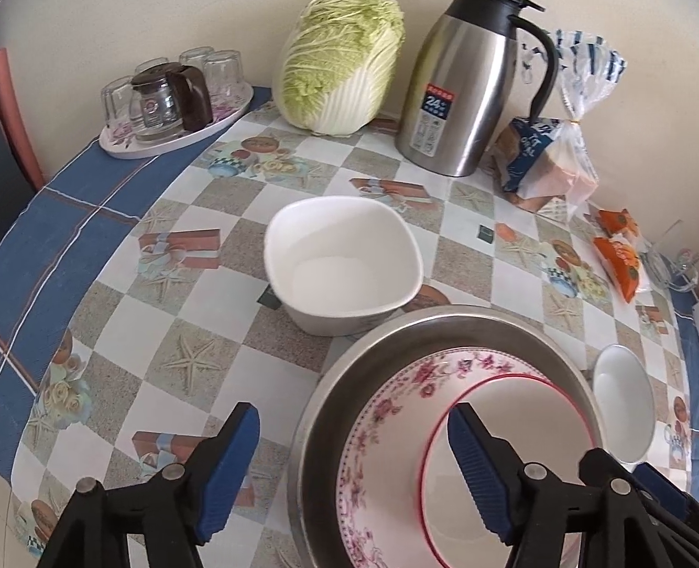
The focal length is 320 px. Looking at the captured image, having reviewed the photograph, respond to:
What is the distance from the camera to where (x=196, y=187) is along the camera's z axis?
1.077 feet

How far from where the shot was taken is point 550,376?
0.643ft

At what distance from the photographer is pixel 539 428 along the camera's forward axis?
146 mm

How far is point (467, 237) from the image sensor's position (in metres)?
0.334

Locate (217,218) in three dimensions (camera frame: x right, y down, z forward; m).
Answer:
(-0.134, -0.070, 0.305)

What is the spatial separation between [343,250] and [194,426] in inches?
7.49

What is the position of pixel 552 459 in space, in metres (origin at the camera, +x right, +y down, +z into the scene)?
(0.119, 0.098, 0.138)

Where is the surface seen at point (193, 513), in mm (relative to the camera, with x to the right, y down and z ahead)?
(-38, 54, 56)

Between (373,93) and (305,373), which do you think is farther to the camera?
(373,93)

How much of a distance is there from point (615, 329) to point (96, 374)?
1.828ft

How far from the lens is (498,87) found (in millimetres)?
301

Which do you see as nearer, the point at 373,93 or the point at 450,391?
the point at 450,391

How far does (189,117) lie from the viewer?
1.194ft

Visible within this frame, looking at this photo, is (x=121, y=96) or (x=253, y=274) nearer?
(x=253, y=274)

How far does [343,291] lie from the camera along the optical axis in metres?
0.271

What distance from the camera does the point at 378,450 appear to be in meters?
0.169

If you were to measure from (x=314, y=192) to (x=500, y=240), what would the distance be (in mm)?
215

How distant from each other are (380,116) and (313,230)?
317 millimetres

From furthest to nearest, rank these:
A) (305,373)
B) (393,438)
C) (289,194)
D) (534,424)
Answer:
(289,194) > (305,373) > (393,438) > (534,424)

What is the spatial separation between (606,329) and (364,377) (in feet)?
1.071

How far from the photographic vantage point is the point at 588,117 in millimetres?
355

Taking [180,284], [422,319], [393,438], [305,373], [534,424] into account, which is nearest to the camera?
[534,424]

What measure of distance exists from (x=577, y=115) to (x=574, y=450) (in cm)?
36.5
